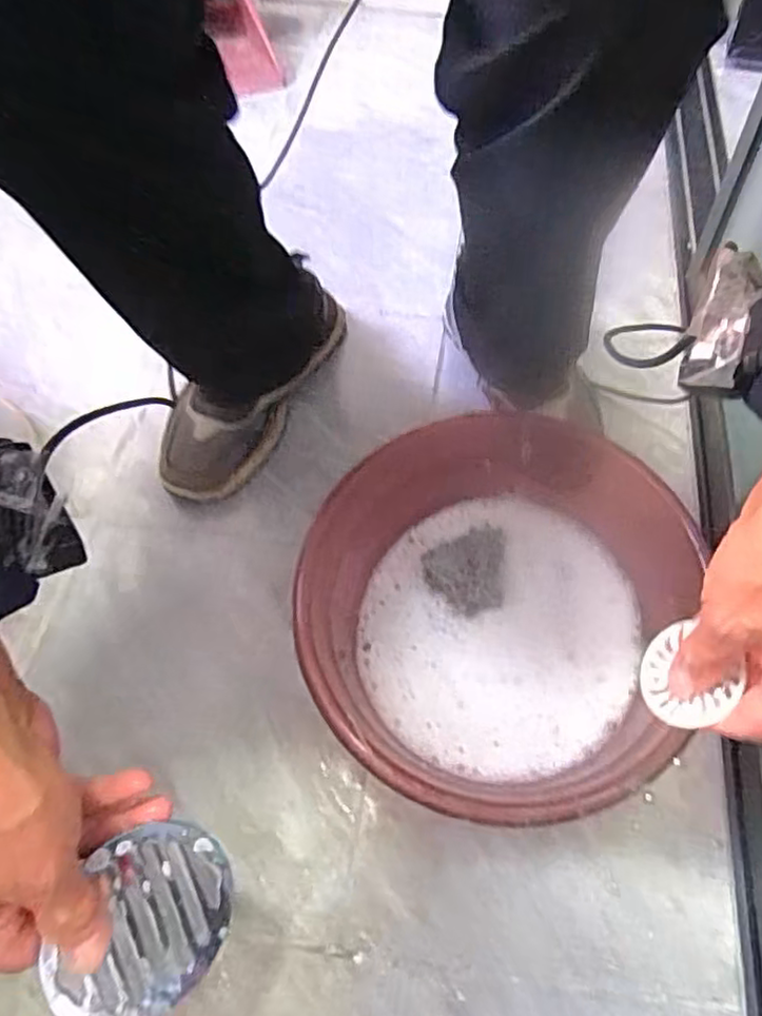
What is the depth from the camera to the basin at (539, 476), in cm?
55.1
